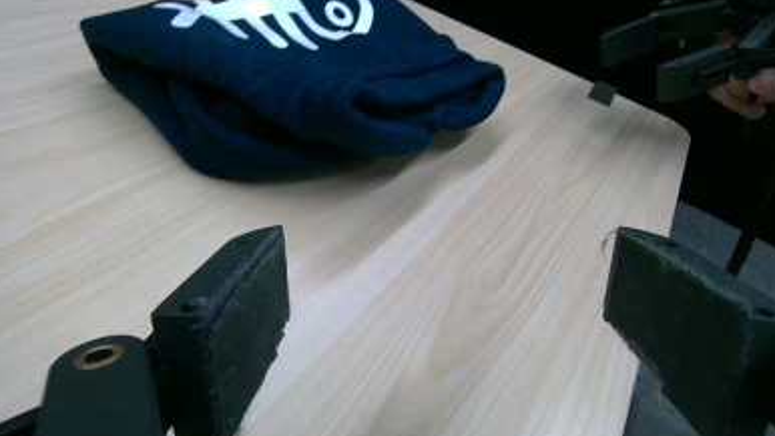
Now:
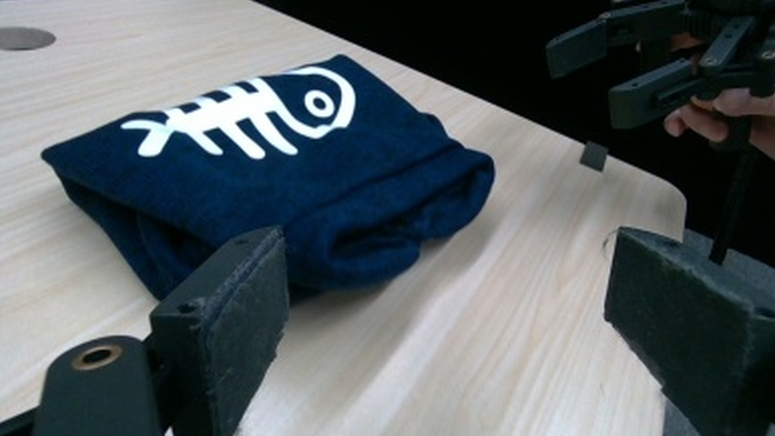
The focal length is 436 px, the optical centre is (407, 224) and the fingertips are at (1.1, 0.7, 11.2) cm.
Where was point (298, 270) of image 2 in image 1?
[320, 118]
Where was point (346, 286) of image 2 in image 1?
[365, 140]
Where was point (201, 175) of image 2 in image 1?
[231, 44]
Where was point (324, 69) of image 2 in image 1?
out of view
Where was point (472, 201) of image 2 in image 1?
[483, 104]
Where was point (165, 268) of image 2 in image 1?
[195, 123]
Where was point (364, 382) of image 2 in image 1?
[376, 243]
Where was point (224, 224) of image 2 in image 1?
[253, 79]
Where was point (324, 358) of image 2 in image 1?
[339, 221]
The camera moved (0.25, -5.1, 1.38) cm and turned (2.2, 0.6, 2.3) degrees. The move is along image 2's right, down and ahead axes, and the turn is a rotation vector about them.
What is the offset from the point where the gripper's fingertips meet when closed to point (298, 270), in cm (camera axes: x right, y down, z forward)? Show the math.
Same point in image 1: (320, 118)
Lens distortion: small
Corrected for the turn = (320, 118) rotated by (-2.2, -0.6, -2.3) degrees = (312, 139)
Shift in y = 139 - 270 = -131 px
Pixels from centre = 139 - 224 = -85 px
Depth = (focal length · move down - pixels from centre · move ahead) / shift = (436 · (-5.1) - (-85) · 1.38) / (-131) = (-2223.6 - (-117.3)) / (-131) = -2106.3 / (-131) = 16.1 cm
Right of the camera = (x - centre x) · depth / focal length = (298 - 407) · 16.1 / 436 = -4.0 cm
Down from the camera = (y - centre y) · depth / focal length = (270 - 224) · 16.1 / 436 = 1.7 cm
Offset = (right, down, depth) - fingertips = (-4.0, 1.7, 16.1) - (1.1, 0.7, 11.2) = (-5.1, 1.0, 4.9) cm
Between the fingers? no
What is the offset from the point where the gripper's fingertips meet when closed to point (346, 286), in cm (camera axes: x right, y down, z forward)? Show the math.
Same point in image 1: (365, 140)
Lens distortion: small
Corrected for the turn = (365, 140) rotated by (-2.2, -0.6, -2.3) degrees = (358, 159)
Shift in y = 159 - 286 = -127 px
Pixels from centre = 159 - 224 = -65 px
Depth = (focal length · move down - pixels from centre · move ahead) / shift = (436 · (-5.1) - (-65) · 1.38) / (-127) = (-2223.6 - (-89.7)) / (-127) = -2133.9 / (-127) = 16.8 cm
Right of the camera = (x - centre x) · depth / focal length = (346 - 407) · 16.8 / 436 = -2.4 cm
Down from the camera = (y - centre y) · depth / focal length = (286 - 224) · 16.8 / 436 = 2.4 cm
Offset = (right, down, depth) - fingertips = (-2.4, 2.4, 16.8) - (1.1, 0.7, 11.2) = (-3.5, 1.7, 5.6) cm
Between the fingers? no
